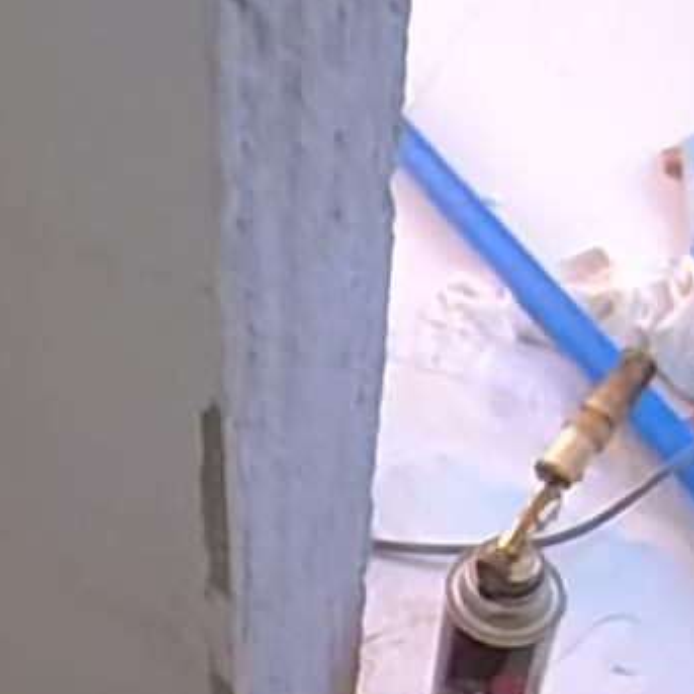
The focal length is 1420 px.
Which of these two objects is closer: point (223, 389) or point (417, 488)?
point (223, 389)

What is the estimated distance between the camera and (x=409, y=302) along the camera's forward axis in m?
1.20

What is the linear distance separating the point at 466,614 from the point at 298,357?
310mm

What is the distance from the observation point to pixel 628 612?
958 mm

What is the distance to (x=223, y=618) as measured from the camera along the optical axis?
530 millimetres

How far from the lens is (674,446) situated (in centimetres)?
101.4

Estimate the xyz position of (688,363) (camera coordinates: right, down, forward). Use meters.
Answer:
(0.263, 0.013, 1.098)

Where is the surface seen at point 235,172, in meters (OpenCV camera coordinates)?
(-0.031, -0.048, 0.397)

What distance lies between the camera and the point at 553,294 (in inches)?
44.47

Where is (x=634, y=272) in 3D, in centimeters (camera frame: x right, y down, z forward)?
(23.0, -5.9, 114.5)

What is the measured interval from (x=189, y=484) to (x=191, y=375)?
0.185ft

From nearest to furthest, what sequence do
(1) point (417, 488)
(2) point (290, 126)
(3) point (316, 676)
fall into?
(2) point (290, 126)
(3) point (316, 676)
(1) point (417, 488)

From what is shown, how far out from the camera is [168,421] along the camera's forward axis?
45.8 cm

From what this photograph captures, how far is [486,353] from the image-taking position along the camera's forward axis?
3.506 ft

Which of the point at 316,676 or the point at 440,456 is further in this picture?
the point at 440,456

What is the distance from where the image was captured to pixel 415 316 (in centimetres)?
118.3

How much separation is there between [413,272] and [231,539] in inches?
28.91

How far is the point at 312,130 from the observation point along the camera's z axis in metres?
0.45

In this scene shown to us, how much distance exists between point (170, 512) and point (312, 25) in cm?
17.6

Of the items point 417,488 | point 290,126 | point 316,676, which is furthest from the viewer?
point 417,488

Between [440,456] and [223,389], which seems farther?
[440,456]

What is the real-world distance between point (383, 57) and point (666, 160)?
82.1 centimetres

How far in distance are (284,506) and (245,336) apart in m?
0.12
